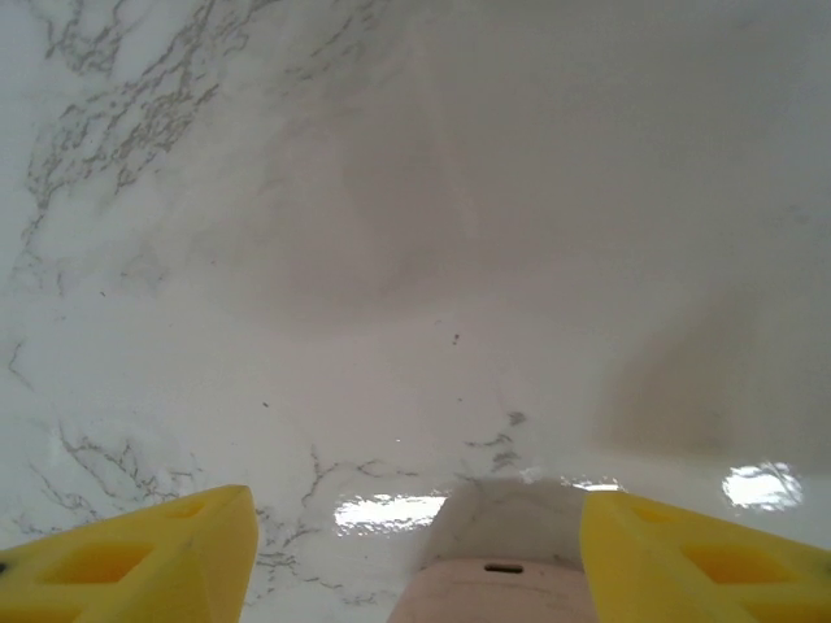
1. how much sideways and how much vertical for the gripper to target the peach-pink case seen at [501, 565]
Right: 19 millimeters and down: 31 millimeters.
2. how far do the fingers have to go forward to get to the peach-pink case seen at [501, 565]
12 millimeters.
